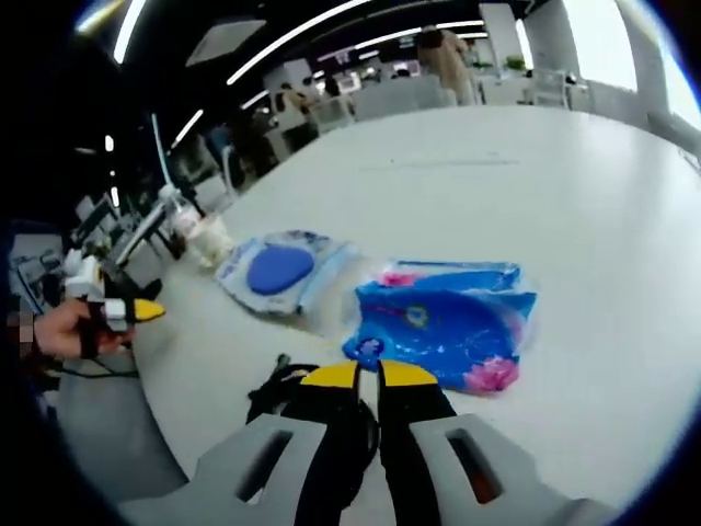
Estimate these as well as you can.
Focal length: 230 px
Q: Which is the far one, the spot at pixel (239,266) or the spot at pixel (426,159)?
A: The spot at pixel (426,159)
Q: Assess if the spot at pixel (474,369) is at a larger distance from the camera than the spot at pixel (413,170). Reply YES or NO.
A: NO
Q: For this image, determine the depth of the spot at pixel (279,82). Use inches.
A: About 117.9 inches
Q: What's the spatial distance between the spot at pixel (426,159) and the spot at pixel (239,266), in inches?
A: About 14.6 inches
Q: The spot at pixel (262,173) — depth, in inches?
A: About 149.8 inches
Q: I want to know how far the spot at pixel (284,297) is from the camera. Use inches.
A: About 9.2 inches
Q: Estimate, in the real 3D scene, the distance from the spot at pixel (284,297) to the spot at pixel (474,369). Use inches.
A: About 7.5 inches
